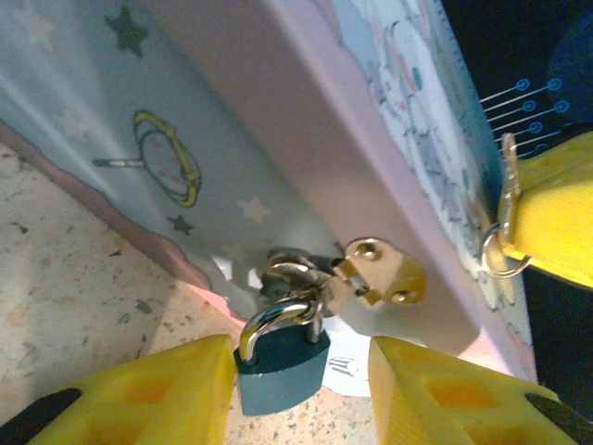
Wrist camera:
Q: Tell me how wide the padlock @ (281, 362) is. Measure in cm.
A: approximately 2.2 cm
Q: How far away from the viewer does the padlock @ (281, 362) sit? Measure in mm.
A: approximately 82 mm
